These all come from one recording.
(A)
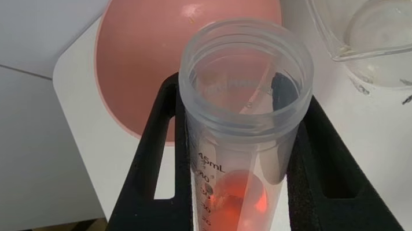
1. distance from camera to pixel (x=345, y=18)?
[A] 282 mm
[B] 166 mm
[A]
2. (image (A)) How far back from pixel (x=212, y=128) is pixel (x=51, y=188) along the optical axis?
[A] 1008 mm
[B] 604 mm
[B]
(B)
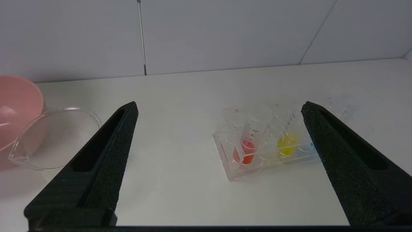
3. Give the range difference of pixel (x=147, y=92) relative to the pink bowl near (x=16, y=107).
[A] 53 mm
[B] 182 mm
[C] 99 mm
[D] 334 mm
[C]
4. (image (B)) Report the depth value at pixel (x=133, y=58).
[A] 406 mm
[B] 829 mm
[A]
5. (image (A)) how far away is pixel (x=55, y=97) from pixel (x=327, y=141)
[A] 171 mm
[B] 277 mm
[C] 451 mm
[C]
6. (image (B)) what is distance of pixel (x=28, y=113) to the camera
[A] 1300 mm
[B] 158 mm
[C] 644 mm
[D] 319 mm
[D]
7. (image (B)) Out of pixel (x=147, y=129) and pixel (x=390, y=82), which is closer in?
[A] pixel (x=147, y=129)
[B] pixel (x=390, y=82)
[A]
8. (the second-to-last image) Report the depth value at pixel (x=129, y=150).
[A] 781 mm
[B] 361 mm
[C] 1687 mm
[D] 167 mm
[B]
